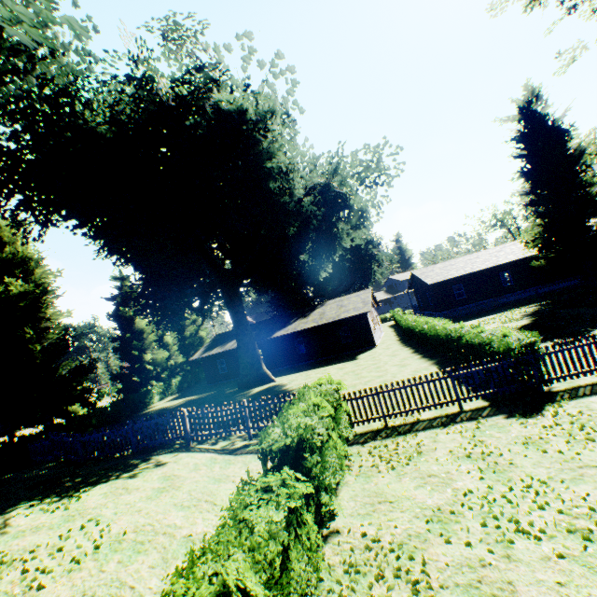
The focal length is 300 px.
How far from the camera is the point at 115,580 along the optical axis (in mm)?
4945

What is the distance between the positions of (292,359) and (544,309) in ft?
73.8

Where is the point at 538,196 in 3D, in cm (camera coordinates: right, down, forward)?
(2325, -989, 2889)

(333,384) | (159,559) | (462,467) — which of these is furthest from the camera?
(333,384)

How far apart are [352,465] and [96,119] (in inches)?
784

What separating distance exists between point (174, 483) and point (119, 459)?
16.1ft

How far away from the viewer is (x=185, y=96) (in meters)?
18.4

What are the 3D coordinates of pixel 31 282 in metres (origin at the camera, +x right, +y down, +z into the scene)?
(-28.43, -1.74, 31.75)

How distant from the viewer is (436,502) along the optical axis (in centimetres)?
605

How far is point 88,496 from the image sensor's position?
8016 mm

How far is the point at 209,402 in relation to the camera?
24484 millimetres

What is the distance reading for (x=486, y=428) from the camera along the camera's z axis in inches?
328

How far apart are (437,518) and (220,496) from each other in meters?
4.96

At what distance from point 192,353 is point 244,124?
36544mm

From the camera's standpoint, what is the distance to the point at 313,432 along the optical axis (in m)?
6.75

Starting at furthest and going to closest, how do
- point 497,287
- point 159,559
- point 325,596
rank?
point 497,287 → point 159,559 → point 325,596

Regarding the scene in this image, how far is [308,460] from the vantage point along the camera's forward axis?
5.95 metres

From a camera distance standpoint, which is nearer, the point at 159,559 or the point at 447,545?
the point at 447,545

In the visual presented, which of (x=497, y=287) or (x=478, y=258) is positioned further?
(x=478, y=258)

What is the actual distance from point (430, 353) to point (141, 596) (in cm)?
1875

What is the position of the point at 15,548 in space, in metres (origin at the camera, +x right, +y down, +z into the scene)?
(-5.71, 5.04, 6.02)

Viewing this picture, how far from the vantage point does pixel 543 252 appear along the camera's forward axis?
102ft
